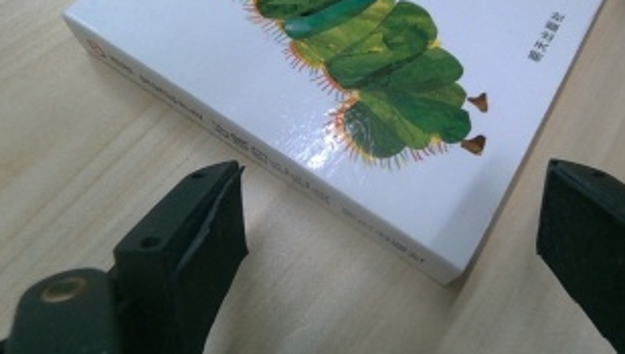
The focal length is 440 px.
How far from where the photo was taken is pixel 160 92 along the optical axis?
0.419 feet

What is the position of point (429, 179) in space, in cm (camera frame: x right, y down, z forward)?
(3.0, 0.0, 10.9)

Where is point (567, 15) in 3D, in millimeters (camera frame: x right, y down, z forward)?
(86, -55, 138)

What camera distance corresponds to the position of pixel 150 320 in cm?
6.7

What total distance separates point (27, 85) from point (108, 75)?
0.073 ft

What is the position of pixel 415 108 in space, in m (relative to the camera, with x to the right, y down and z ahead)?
(0.029, -0.019, 0.118)

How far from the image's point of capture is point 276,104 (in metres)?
0.116

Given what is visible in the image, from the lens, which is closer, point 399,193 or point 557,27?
point 399,193

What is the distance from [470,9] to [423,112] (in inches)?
1.81

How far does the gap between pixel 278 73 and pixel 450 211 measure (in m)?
0.059

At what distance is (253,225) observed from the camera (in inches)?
4.67

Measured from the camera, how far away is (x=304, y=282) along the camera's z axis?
11.3 cm

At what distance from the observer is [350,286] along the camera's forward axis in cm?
11.3

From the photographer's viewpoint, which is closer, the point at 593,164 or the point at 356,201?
the point at 356,201

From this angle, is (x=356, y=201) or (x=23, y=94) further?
(x=23, y=94)

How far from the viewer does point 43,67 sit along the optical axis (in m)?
0.137

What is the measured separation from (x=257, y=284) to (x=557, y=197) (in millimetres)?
72

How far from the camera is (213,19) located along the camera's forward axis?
0.127 m

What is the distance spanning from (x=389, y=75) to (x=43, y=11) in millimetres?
114

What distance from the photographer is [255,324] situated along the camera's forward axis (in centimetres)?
10.8
